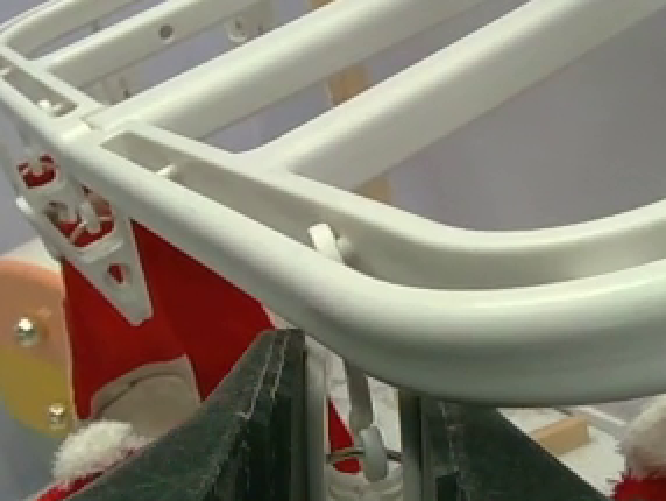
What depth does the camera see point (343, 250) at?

13.2 centimeters

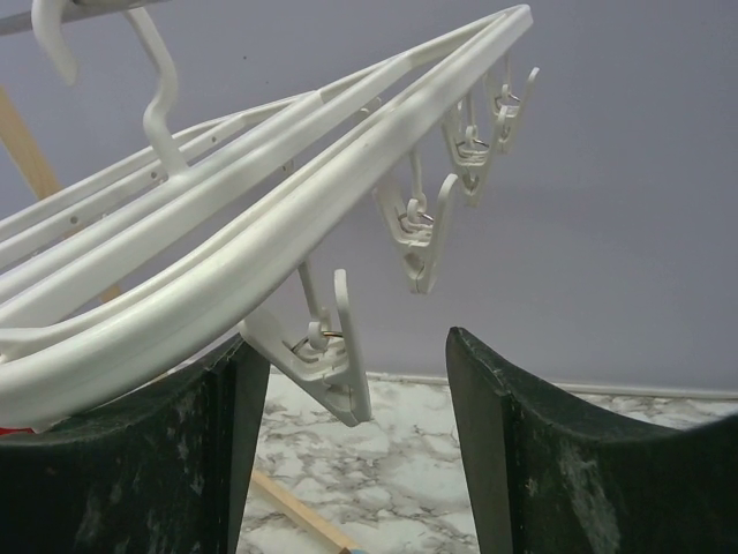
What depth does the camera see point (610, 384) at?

64.7 centimeters

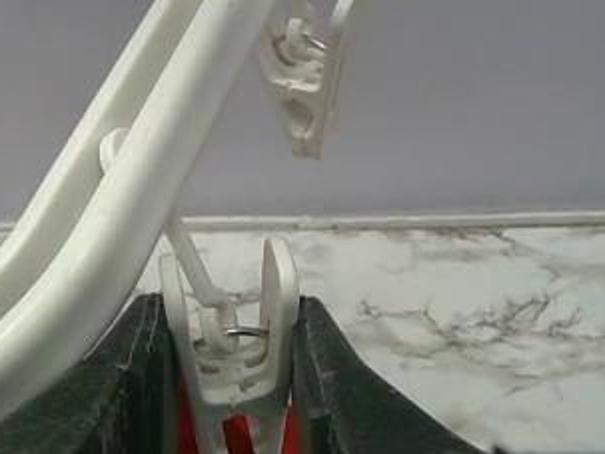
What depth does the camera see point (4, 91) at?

67.0 centimeters

